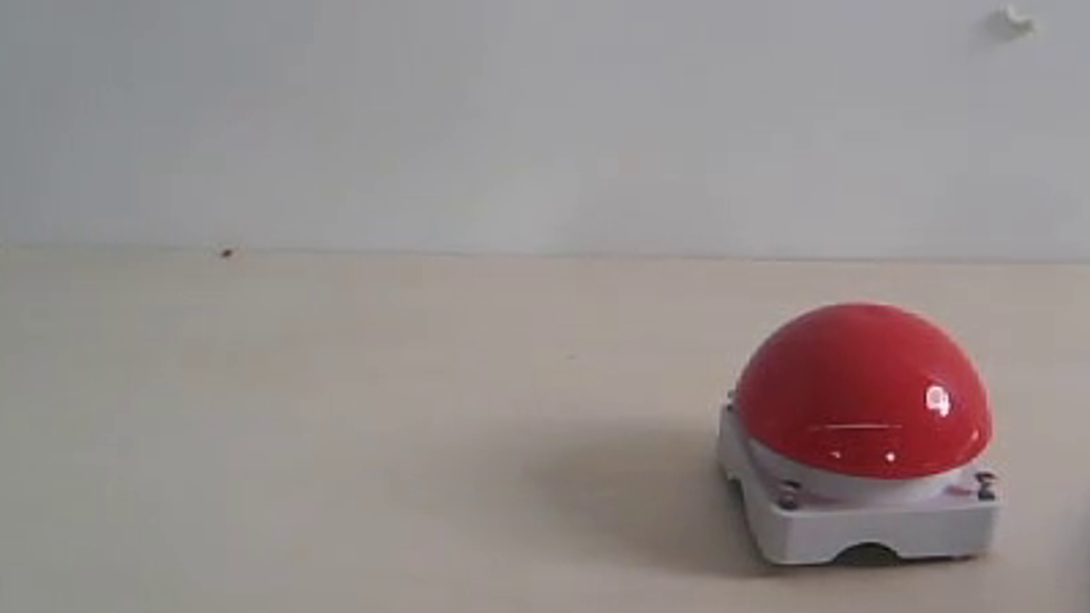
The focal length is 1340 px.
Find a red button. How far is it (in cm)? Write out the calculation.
Position in the image: (859, 388)
Opposite edges: (738, 379), (988, 401)
Apparent size = √((988 - 738)² + (401 - 379)²) = 251 px
True size ≈ 8.8 cm
Distance from the camera = focal length × true size / apparent size = 1340 × 8.8 / 251 = 47.0 cm
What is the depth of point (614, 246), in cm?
70.9
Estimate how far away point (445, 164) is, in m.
0.685
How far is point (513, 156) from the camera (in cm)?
68.3
